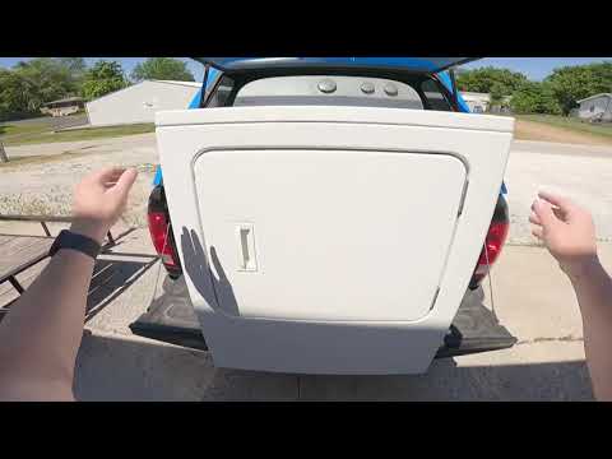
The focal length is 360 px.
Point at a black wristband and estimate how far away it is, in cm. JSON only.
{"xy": [75, 244], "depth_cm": 48.7}
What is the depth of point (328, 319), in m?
0.699
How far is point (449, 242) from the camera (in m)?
0.618
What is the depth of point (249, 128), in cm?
55.3
